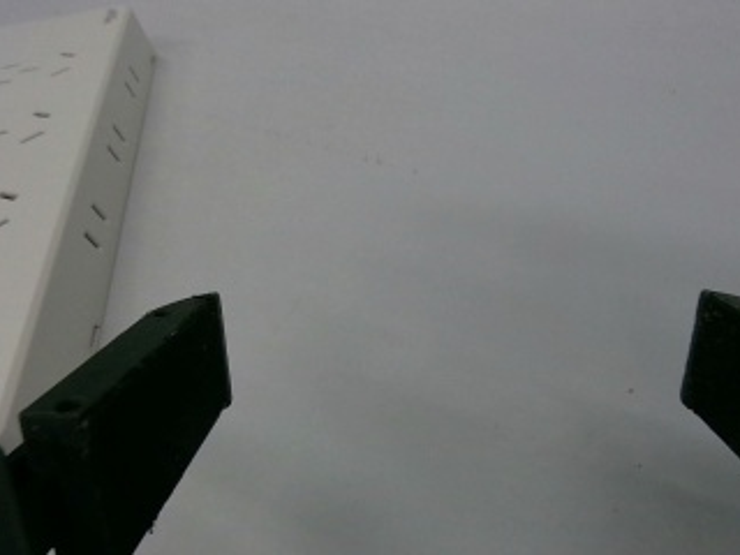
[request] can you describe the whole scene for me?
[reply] two dark gripper jaws are held open over a plain whitish surface, with nothing between them. at the left edge there's part of a long white block with narrow slots on its top and side, which looks like a power strip. the rest of the surface is mostly bare apart from a few tiny specks and soft shadows.
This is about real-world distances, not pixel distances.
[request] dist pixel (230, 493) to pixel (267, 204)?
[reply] ~96 millimetres
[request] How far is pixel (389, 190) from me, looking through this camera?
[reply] ~173 millimetres
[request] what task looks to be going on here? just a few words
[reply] unclear, maybe approaching an object with open jaws
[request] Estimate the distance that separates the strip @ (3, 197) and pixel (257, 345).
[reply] ~94 millimetres
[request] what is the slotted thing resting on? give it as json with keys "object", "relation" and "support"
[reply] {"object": "white slotted block", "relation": "on", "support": "pale plain surface"}
